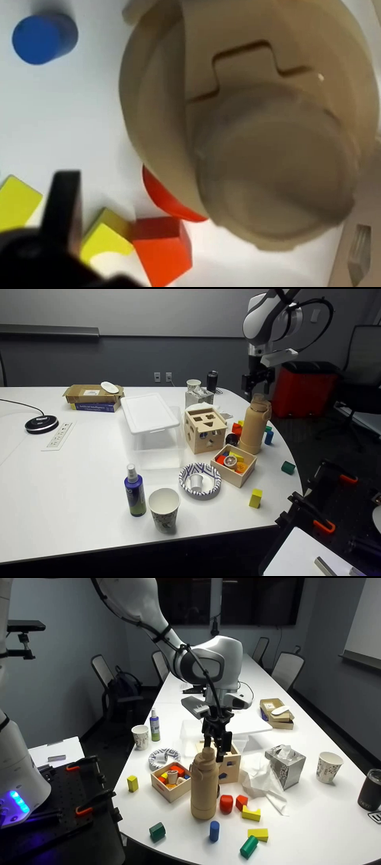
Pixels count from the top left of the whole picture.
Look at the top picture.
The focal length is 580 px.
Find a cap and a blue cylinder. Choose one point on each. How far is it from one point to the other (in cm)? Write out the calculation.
Cap: pixel (276, 167), depth: about 14.2 cm
Blue cylinder: pixel (42, 37), depth: about 34.5 cm
Offset across the image: about 10.7 cm
Depth offset = 34.5 - 14.2 = 20.3 cm
Total distance = sqrt(offset across the image^2 + depth offset^2) = sqrt(10.7^2 + 20.3^2) = 22.9 cm
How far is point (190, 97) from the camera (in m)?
0.162
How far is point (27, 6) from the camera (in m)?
0.404
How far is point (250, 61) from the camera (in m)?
0.156
